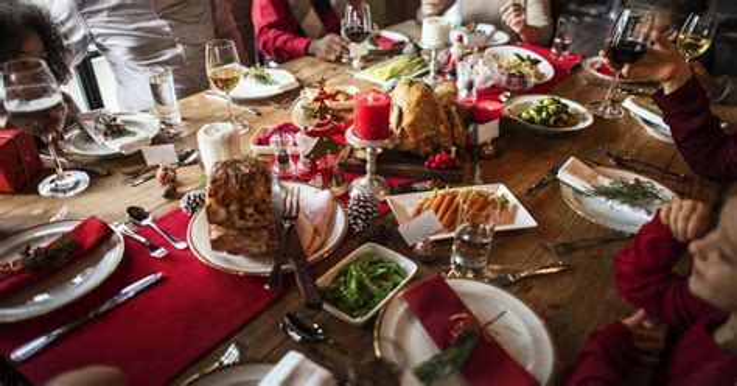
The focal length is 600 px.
Tell me if the glass of red wine near 622,53 is wider than 35 millimeters.
Answer: Yes.
Checking: how far is the white dinner plate near 260,262 from the silver fork near 285,231 (mm)? Number only.
Answer: 60
Depth estimate for the white napkin near 596,179, please. Answer in mm. Number only.
Answer: 1104
How long is the white dinner plate near 260,262 physically (mm)? Number only.
Answer: 240
If you measured the glass of red wine near 622,53 with a tape, what would you get along its longest side (mm)? Number only.
Answer: 225
For the glass of red wine near 622,53 and the knife near 83,319, which is farther from the camera?
Answer: glass of red wine
